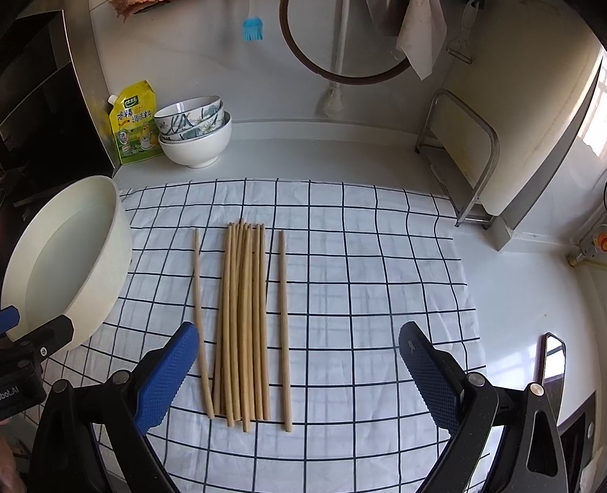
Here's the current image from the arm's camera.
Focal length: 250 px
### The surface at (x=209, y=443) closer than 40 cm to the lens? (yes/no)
Yes

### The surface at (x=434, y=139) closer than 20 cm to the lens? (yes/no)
No

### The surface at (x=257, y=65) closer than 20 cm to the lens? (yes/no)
No

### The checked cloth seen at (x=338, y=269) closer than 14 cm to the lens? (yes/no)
No

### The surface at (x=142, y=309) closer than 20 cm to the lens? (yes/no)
No

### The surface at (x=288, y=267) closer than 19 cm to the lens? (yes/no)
No

